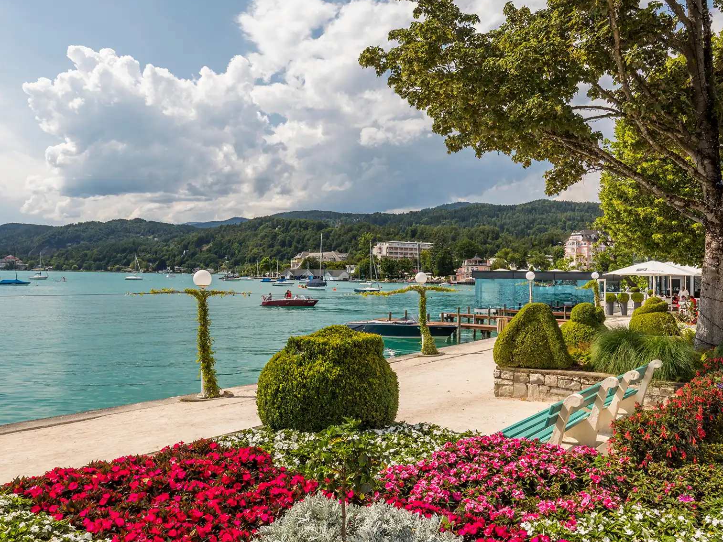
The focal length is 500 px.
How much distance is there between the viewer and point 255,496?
364 cm

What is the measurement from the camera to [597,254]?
147 ft

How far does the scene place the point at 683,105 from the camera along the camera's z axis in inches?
327

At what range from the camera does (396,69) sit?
9068mm

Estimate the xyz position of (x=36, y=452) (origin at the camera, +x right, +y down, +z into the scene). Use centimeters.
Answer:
(-393, 220, 610)

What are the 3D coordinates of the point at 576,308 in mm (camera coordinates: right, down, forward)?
(4371, 766, 10123)

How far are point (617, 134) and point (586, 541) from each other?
16.0 m

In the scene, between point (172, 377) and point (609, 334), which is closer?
point (609, 334)

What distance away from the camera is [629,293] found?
3438 cm

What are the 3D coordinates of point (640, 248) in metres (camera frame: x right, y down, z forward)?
(8.30, -0.67, 14.75)

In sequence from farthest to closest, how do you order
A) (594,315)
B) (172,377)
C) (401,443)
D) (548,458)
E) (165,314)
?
1. (165,314)
2. (172,377)
3. (594,315)
4. (401,443)
5. (548,458)

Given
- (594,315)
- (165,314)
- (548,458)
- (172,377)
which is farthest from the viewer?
(165,314)

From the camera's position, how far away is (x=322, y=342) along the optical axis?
5.85m

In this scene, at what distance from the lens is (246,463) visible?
4423mm

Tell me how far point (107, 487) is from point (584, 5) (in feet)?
26.7

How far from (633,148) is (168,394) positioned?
14809 millimetres

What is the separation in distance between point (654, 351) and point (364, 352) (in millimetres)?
4917

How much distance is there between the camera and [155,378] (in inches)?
765

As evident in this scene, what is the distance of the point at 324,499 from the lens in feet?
9.99

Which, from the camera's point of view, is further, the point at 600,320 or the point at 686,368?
the point at 600,320

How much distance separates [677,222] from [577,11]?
8162 millimetres

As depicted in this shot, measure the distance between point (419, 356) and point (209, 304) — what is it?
6424cm

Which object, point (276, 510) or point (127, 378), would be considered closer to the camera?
point (276, 510)
